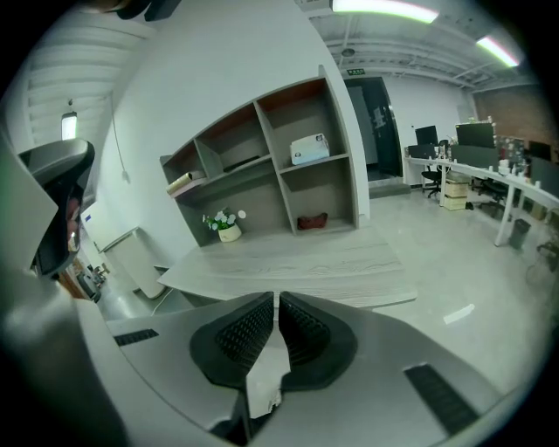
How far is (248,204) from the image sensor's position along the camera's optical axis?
0.666m

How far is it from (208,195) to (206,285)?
511 mm

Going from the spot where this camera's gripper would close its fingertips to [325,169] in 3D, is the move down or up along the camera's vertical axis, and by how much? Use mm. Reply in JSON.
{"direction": "up", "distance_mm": 282}

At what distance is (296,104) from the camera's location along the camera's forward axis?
15.94 inches

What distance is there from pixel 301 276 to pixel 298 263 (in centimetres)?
5.8

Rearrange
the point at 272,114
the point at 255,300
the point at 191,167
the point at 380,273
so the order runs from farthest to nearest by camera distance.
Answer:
1. the point at 191,167
2. the point at 272,114
3. the point at 380,273
4. the point at 255,300

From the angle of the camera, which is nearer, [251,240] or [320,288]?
[320,288]

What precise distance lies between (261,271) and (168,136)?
3.136 ft

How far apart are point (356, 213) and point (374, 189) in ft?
8.579

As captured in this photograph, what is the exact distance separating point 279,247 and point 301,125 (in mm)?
493

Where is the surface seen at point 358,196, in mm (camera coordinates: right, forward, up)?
(346, 503, 123)

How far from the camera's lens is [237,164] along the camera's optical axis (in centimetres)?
45.6

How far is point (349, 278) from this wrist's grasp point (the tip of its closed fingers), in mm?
259

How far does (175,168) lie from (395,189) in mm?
3360

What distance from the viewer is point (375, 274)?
25.6 centimetres

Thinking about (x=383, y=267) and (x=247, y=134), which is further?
(x=247, y=134)

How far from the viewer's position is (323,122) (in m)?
0.415

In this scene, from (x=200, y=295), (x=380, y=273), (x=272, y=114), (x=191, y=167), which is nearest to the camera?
(x=380, y=273)

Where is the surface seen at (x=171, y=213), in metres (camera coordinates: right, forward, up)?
(-0.829, 0.871, 0.097)

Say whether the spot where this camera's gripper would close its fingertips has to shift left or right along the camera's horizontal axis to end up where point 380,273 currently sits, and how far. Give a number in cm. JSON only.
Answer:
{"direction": "right", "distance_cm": 24.7}

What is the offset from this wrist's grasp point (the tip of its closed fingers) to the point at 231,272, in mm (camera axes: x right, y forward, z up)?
(-157, 341, -117)

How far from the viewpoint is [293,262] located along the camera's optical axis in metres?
0.404

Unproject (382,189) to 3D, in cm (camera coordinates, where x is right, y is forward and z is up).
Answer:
(214.3, 222.8, 75.3)

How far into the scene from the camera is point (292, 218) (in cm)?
51.8

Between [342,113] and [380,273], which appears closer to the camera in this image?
[380,273]

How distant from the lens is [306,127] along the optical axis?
44.1cm

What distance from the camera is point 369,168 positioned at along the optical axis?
9.014 feet
